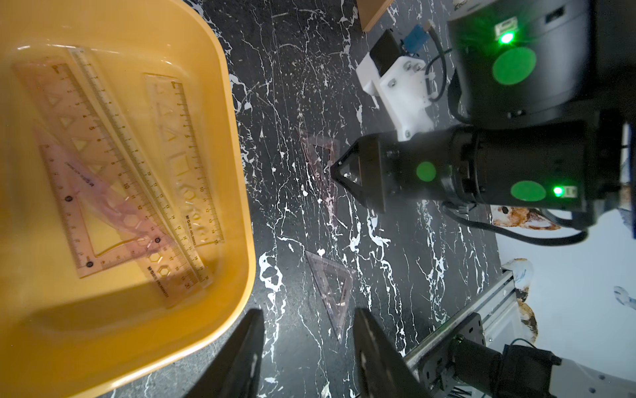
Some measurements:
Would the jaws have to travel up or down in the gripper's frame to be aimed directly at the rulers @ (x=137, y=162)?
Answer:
up
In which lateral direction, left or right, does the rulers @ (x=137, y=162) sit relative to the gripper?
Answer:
left
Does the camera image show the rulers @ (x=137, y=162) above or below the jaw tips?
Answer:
above
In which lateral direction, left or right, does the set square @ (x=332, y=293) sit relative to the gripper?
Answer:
right
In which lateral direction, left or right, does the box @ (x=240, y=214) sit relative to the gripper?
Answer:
left
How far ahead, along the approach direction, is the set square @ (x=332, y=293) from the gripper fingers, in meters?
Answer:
0.140 meters
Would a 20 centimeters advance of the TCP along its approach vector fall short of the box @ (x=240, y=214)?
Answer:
no
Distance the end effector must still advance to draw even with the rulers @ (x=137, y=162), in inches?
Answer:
4.9 inches
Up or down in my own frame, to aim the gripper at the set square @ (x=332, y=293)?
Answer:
down
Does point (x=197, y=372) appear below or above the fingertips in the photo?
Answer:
below
